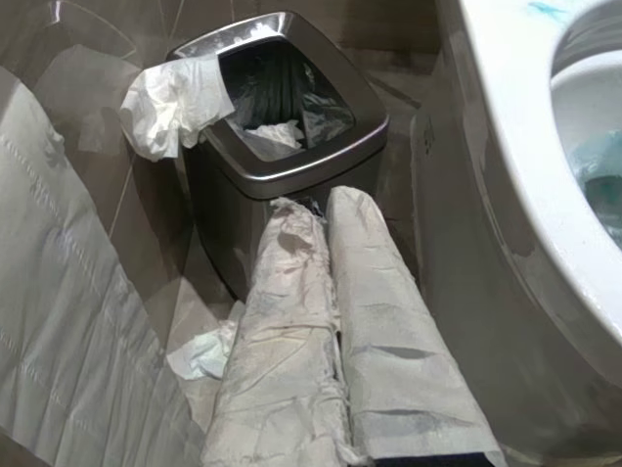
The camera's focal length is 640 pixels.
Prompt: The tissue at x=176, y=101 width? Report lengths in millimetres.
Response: Just about 103 millimetres.

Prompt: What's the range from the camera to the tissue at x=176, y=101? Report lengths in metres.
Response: Close to 0.628 metres.

